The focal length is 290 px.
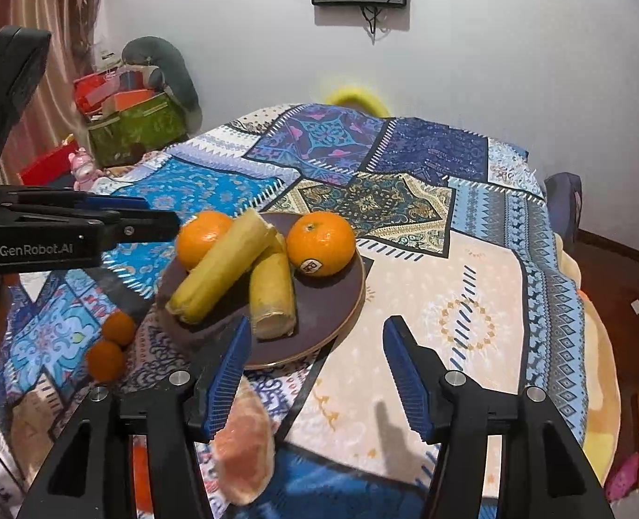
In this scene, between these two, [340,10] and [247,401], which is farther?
[340,10]

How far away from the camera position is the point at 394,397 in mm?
190

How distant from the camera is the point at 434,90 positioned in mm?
1033

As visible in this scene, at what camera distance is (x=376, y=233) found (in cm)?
32.1

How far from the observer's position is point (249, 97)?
1300 mm

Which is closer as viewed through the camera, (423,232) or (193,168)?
(423,232)

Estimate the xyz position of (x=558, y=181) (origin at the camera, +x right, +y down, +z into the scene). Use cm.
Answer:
(109.2, -34.4, 94.3)

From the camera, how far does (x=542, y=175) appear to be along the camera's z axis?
3.527 feet

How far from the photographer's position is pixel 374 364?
21.0 centimetres

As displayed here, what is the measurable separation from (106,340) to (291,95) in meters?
1.363

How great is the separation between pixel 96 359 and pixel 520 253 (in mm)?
477

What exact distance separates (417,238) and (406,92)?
1084mm

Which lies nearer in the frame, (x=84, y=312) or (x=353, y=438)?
(x=353, y=438)

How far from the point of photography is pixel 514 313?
0.753 feet

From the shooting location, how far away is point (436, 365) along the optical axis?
83mm

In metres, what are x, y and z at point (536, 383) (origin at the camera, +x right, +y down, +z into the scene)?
(0.188, 0.109, 0.181)

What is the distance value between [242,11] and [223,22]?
12.5 cm

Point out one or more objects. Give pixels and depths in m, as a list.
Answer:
- dark round plate [347,298]: 0.240 m
- cushion [171,67]: 1.129 m
- pinkish fruit [243,452]: 0.137 m
